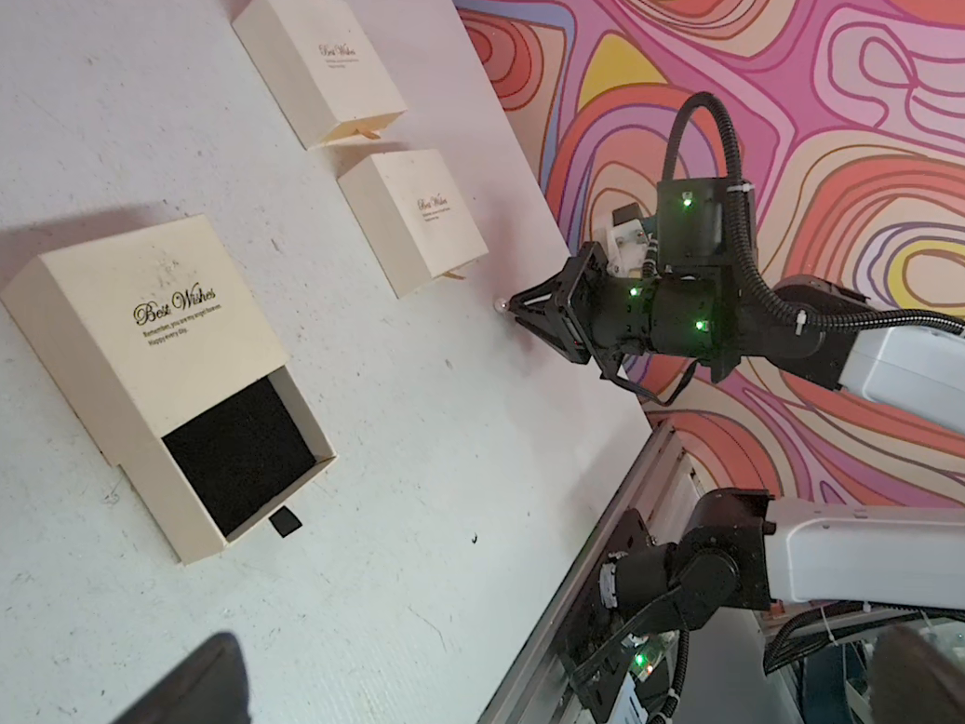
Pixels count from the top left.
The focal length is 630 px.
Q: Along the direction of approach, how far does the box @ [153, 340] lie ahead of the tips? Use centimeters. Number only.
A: 16.6
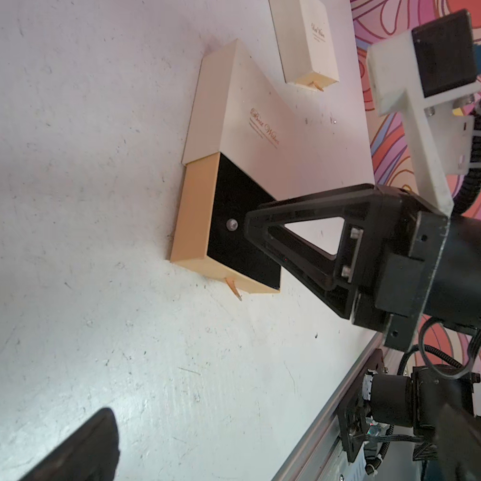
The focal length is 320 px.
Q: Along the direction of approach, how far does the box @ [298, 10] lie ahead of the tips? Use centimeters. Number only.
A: 35.5
